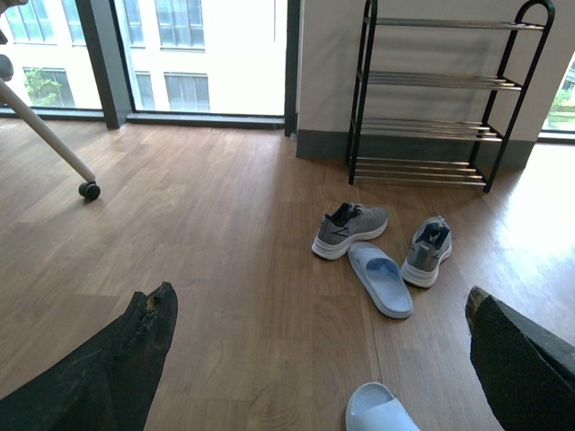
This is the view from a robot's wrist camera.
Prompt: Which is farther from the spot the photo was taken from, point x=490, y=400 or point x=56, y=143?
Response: point x=56, y=143

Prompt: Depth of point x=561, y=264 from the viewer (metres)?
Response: 0.895

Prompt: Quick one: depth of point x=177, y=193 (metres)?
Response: 1.206

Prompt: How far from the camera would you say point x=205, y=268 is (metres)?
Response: 0.875

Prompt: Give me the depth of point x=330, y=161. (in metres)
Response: 1.439

